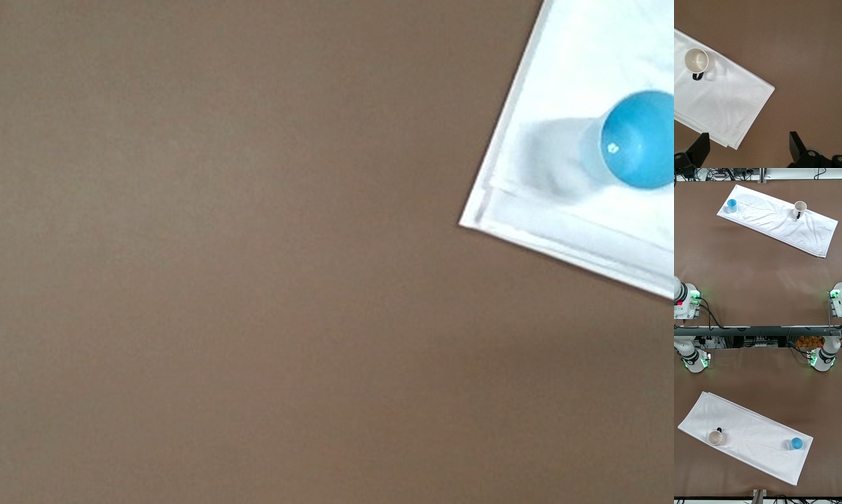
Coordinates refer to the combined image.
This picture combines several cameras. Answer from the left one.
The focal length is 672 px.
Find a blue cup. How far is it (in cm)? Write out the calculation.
Location: (649, 138)
Edges: (649, 90), (649, 188)
Size in the image = 188 - 90 = 98 px
Actual size ≈ 7.6 cm
Distance = focal length * actual size / size in the image = 672 * 7.6 / 98 = 52.1 cm
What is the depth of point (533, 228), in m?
0.593
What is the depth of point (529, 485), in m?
0.626
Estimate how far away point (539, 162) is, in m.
0.589
